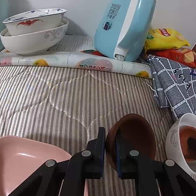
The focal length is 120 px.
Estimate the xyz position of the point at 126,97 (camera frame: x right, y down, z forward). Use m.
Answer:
(0.061, -0.001, 0.242)

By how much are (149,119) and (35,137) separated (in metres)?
0.216

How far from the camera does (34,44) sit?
203 mm

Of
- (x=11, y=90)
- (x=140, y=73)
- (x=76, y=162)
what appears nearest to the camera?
(x=76, y=162)

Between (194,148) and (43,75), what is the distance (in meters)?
0.340

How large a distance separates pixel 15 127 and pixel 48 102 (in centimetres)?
7.7

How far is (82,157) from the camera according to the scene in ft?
0.238

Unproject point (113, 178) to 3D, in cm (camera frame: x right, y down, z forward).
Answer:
(2.1, 12.1, 14.4)

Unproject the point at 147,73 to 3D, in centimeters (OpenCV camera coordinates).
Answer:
(12.4, -6.3, 27.1)

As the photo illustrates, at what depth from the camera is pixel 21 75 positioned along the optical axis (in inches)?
8.56

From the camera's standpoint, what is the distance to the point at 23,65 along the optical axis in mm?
228

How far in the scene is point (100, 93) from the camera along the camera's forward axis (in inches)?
9.20

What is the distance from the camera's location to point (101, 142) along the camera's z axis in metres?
0.091

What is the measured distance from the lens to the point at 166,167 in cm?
5.5

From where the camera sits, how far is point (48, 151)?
4.84 inches

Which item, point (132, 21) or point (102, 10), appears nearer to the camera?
point (132, 21)

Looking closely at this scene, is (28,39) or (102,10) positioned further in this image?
(102,10)

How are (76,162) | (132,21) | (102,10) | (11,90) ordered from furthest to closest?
1. (102,10)
2. (11,90)
3. (132,21)
4. (76,162)

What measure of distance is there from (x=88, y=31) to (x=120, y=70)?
22.2 cm

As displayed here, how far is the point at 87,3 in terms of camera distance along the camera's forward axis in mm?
283

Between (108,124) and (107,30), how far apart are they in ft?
0.711

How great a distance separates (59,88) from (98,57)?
0.109 metres

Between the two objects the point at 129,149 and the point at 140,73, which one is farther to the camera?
the point at 140,73
